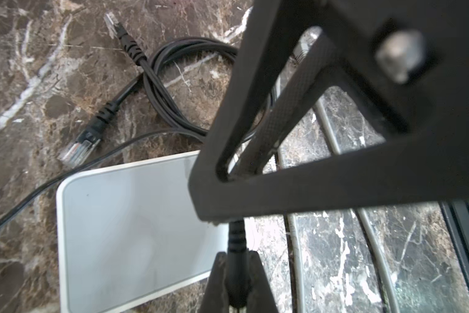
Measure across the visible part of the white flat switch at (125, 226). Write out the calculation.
Physical span ≈ 7.2 cm
Edge pixels: (102, 168), (154, 298)
Apparent span = √((154 - 102)² + (298 - 168)²) = 140 px
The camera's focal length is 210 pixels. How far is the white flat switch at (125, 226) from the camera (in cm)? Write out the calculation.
Distance = focal length · physical span / apparent span = 210 · 7.2 / 140 = 10.8 cm
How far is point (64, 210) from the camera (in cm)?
10.8
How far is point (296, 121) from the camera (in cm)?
8.4
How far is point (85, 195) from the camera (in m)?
0.112
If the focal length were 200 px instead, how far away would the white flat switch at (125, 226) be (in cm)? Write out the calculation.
Distance = focal length · physical span / apparent span = 200 · 7.2 / 140 = 10.3 cm
